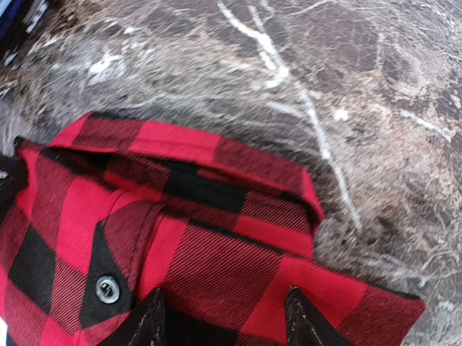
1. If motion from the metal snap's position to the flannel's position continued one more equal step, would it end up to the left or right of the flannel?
right
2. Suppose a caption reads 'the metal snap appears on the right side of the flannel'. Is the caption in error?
yes
